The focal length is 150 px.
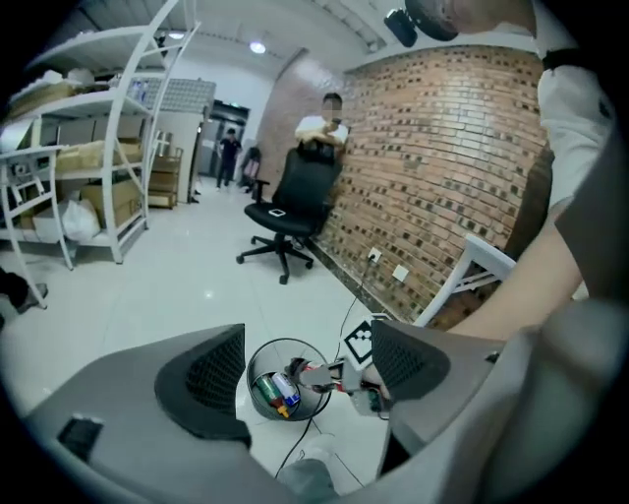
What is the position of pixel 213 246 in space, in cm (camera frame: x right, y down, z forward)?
(-85.3, -3.6, 116.4)

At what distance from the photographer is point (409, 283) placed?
0.892 meters

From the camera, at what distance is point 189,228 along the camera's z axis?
49.14 inches

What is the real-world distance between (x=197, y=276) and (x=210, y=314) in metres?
0.325

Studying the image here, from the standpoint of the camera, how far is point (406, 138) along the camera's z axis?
85.3cm

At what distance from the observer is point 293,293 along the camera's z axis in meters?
1.020

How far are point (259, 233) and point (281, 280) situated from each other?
0.892 metres

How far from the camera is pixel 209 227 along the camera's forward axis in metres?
1.419

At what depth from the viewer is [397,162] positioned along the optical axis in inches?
36.97

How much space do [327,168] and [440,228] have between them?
3.247 feet

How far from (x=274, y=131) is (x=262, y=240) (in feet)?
11.702

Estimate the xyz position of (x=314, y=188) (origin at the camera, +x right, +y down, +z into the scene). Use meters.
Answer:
(0.029, -0.533, 1.217)

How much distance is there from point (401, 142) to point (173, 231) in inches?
82.54

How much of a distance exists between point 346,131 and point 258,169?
369.9 centimetres

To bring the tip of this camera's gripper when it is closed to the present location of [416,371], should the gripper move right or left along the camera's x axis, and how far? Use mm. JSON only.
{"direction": "right", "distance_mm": 34}

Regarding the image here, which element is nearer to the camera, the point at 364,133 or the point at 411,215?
the point at 411,215

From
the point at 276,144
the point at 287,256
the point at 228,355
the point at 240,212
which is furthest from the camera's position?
the point at 276,144

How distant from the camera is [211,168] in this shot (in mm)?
4402

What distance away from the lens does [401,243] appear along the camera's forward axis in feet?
3.114

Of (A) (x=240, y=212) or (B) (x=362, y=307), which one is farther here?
(A) (x=240, y=212)

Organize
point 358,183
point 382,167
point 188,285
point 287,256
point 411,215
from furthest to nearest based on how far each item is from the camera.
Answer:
1. point 287,256
2. point 358,183
3. point 382,167
4. point 411,215
5. point 188,285

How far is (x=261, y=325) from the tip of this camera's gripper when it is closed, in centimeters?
73.9

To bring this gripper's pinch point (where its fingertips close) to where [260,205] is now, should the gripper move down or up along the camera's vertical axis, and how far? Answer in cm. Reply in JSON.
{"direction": "up", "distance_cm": 39.5}

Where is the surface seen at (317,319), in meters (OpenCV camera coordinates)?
(0.040, 0.432, 0.884)

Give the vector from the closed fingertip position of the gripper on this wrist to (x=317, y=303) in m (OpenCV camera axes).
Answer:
(0.037, 0.322, 0.907)

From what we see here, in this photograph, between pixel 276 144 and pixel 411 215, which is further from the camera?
pixel 276 144

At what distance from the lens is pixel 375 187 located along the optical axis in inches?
43.53
